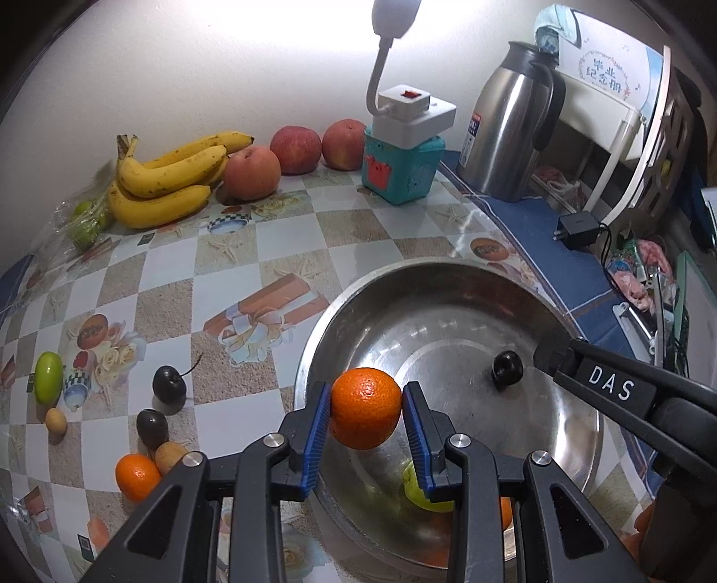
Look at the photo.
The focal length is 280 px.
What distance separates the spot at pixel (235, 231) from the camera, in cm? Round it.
About 26 centimetres.
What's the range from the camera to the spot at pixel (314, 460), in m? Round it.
About 0.08 metres.
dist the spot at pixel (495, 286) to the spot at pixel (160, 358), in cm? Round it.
About 29 centimetres.
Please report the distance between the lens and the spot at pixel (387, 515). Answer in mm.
About 133 millimetres.
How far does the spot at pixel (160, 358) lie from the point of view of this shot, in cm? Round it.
About 18 centimetres.
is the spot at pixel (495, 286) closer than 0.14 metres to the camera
Nope.
